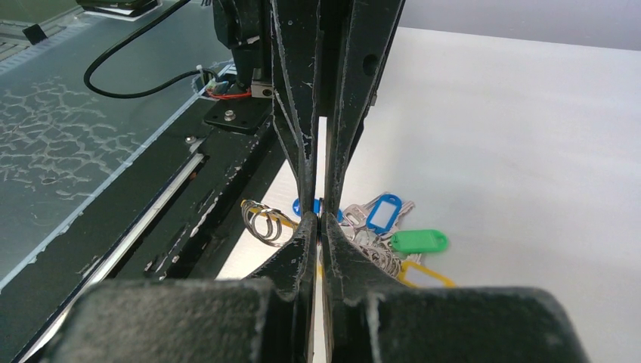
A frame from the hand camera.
Estimate depth: the spot at pixel (143,111). Measure in centimeters. 41.8 centimetres.
Distance from the spot at pixel (129,150) to the spot at pixel (566,203) in centimeters? 45.7 centimetres.
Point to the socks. Not in the image.
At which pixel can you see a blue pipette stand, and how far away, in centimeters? Not in this picture.
black rail visible? Write 1 for yes and 0 for no. 1
